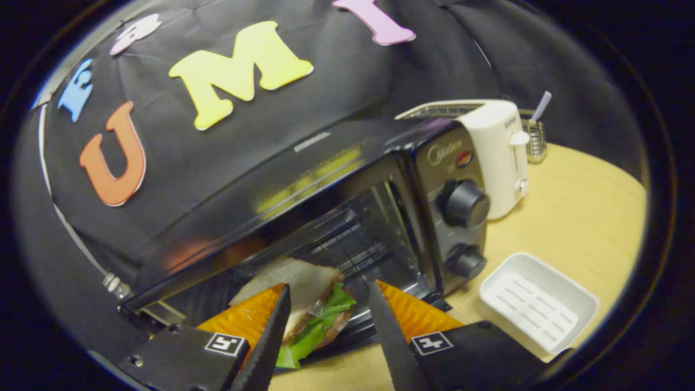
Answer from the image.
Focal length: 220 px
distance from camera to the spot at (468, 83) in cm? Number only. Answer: 62.0
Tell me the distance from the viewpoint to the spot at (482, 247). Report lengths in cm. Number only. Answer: 21.2
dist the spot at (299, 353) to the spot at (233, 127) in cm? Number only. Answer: 56.9
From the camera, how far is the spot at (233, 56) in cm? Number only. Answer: 41.7
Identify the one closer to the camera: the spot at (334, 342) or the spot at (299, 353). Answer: spot at (299, 353)
